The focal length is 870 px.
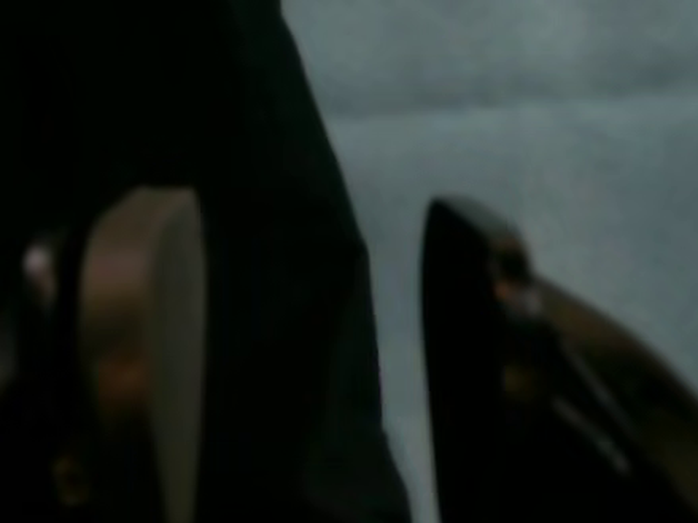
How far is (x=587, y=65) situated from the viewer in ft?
0.842

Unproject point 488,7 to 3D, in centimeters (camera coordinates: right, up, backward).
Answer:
(4.1, 7.4, -26.3)

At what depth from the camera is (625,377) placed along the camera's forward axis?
0.080 meters

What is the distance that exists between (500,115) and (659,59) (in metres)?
0.047

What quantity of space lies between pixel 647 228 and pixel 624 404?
0.180 metres

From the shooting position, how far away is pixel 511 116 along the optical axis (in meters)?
0.255

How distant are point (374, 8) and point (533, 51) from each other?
0.160ft

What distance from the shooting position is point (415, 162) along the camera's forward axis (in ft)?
0.836

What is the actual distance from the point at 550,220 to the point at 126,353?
0.605 feet

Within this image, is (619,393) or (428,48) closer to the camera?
(619,393)

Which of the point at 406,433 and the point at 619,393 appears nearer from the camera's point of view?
the point at 619,393

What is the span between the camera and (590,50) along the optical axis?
10.14 inches

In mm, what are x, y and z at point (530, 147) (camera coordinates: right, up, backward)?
(51, 32, -253)

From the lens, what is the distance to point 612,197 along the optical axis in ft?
0.814

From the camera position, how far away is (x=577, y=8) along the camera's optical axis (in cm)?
26.0

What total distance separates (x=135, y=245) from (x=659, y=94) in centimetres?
20.4

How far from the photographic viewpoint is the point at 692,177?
24.7cm

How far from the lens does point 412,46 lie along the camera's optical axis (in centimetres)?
26.3

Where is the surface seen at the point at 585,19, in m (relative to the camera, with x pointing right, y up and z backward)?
(0.068, 0.069, -0.260)
